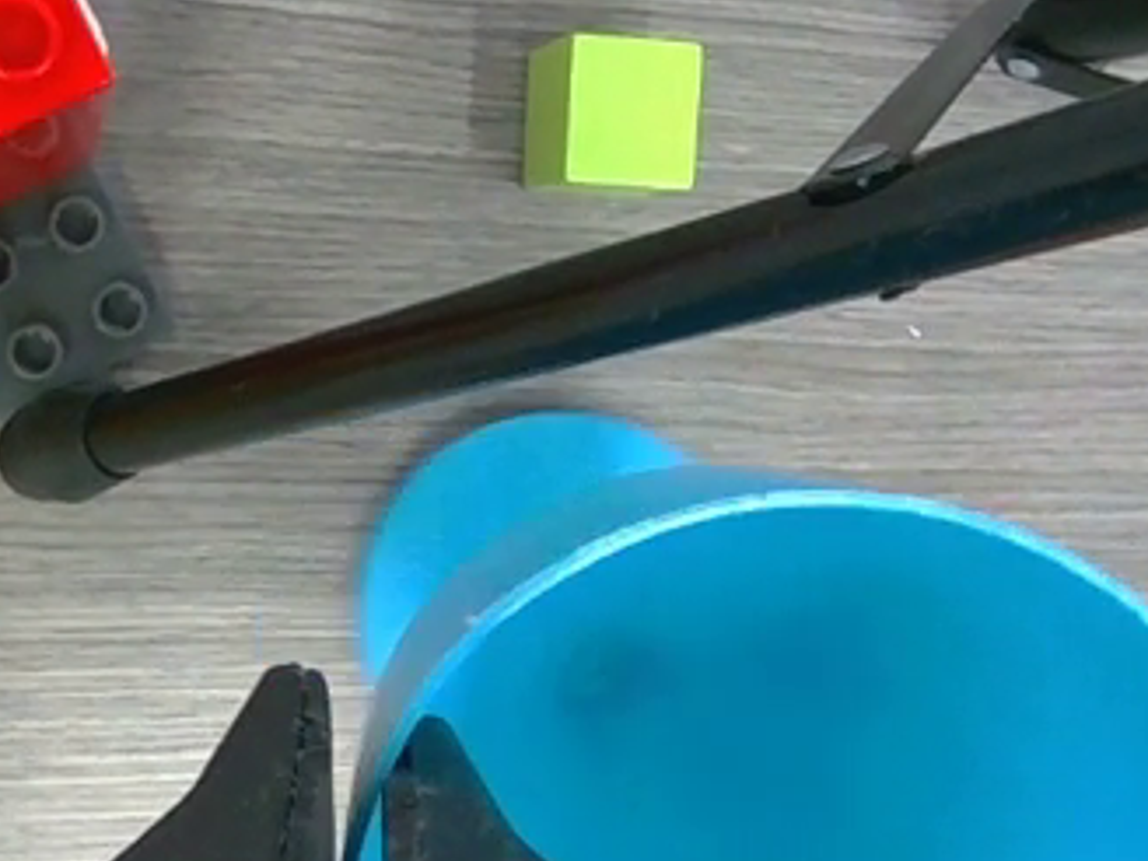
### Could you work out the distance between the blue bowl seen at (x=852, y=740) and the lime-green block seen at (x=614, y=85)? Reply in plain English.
Around 13.7 cm.

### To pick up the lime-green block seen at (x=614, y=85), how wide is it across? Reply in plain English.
Close to 2.9 cm.

